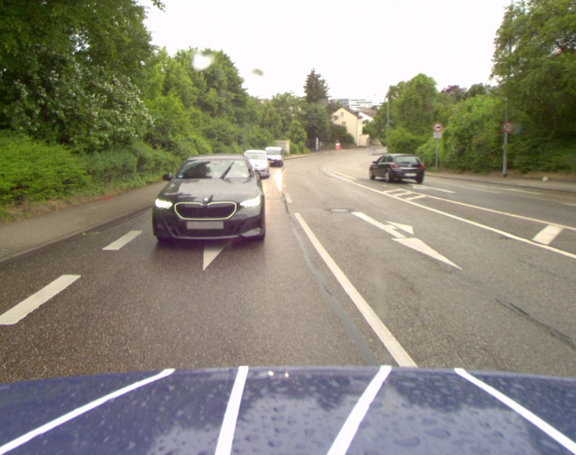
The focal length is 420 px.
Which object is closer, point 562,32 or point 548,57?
point 562,32

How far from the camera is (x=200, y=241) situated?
6.72 meters

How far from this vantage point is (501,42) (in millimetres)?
21205

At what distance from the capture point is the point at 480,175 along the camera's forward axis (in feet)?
90.1

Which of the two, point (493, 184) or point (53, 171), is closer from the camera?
point (53, 171)

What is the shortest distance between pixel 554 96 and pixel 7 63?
20.7m

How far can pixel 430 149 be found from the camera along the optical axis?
35172mm

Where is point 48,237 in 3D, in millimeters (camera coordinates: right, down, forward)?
(-4489, 183, 7544)

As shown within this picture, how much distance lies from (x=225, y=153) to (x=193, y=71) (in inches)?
620

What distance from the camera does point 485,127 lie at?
90.2ft

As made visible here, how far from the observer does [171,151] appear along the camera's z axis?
76.9 ft

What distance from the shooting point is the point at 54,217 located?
30.8ft

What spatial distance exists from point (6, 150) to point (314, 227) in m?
7.48

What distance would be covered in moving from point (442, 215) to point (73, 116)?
1071cm

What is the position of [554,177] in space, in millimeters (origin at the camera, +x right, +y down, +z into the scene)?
(12416, -2523, 21231)

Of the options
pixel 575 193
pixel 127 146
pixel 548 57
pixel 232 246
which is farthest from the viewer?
pixel 548 57

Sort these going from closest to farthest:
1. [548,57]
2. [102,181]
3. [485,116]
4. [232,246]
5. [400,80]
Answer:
[232,246] → [102,181] → [548,57] → [485,116] → [400,80]

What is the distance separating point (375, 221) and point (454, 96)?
51.7 meters

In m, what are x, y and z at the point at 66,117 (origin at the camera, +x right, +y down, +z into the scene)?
(-6.63, -3.22, 11.57)

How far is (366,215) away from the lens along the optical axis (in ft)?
36.2

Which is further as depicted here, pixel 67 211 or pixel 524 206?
pixel 524 206

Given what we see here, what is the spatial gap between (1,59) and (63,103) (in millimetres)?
2238

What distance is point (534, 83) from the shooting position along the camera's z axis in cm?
1879
